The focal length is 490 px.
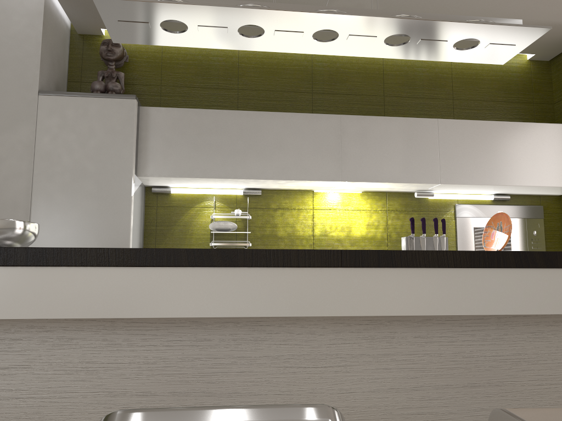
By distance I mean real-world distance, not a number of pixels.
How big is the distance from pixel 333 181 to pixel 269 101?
79 cm

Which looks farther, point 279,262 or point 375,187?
point 375,187

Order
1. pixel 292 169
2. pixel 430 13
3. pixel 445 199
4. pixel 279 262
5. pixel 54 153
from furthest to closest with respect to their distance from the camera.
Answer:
1. pixel 445 199
2. pixel 292 169
3. pixel 54 153
4. pixel 430 13
5. pixel 279 262

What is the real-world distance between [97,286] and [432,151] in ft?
7.79

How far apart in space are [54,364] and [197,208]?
1.79m

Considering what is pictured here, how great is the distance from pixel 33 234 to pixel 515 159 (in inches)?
112

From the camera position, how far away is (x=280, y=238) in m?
3.27

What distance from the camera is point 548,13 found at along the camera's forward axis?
9.89ft

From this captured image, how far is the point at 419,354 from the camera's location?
5.41 ft

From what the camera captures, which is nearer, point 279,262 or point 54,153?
point 279,262

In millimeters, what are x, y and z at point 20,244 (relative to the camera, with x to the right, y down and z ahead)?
(-873, 115, 1632)

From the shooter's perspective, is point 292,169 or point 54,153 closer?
point 54,153

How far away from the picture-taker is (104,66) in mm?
3274

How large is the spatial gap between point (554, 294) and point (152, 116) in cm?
231

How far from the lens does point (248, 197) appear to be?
324cm

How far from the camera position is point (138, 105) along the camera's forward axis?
289 centimetres

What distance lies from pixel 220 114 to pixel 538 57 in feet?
7.99

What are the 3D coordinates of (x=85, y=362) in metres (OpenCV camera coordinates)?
(-0.61, 0.48, 1.52)

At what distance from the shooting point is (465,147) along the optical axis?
3.15 m

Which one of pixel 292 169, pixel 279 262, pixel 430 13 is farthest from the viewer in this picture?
pixel 292 169

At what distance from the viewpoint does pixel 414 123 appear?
123 inches

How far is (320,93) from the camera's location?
3.44 m

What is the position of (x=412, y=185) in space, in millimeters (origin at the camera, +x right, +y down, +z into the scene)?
(855, -162, 3152)
